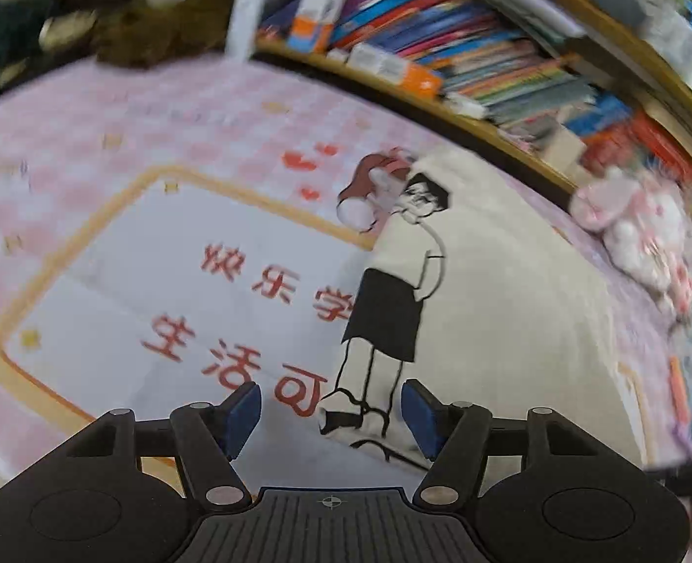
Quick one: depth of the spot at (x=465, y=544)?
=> approximately 0.046 meters
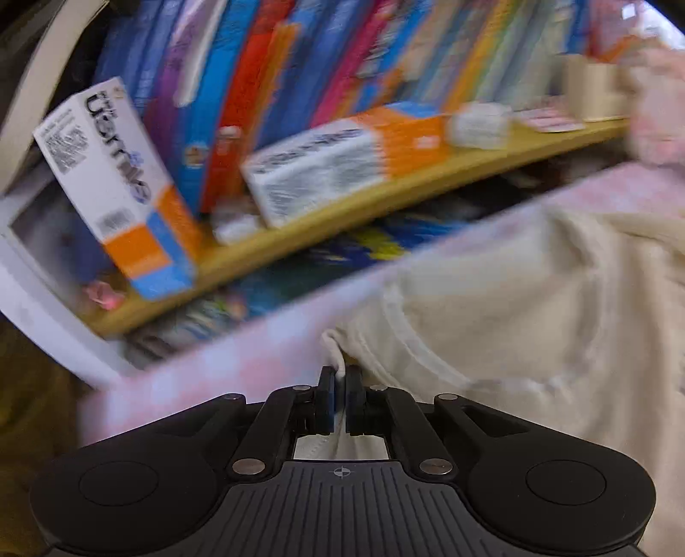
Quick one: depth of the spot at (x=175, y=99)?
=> approximately 0.174 meters
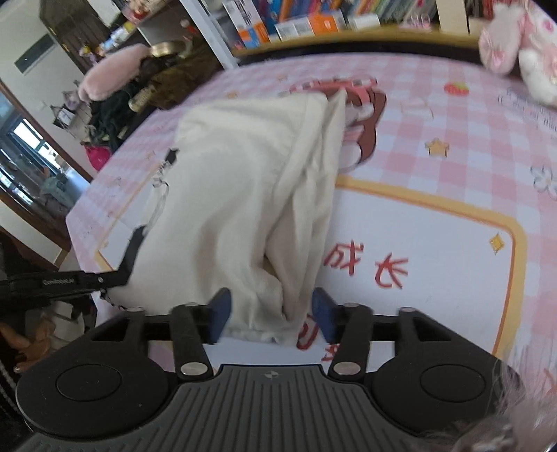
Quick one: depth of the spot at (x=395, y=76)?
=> approximately 0.295 meters
